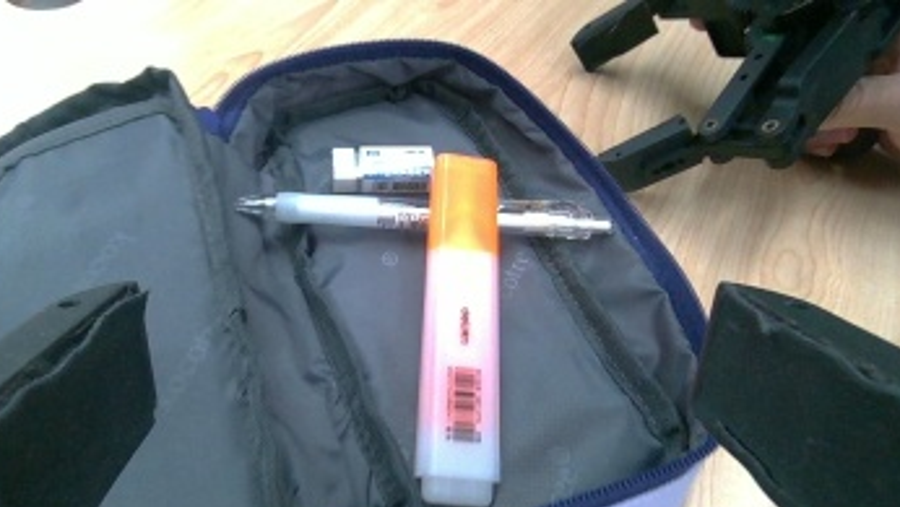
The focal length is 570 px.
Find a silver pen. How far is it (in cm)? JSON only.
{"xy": [531, 217], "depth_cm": 22.1}
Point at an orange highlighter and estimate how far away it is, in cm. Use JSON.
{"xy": [459, 383], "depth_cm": 17.5}
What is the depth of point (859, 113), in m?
0.229
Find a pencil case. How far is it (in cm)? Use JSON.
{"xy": [271, 469], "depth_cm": 15.0}
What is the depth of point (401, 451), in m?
0.180
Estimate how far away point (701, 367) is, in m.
0.087
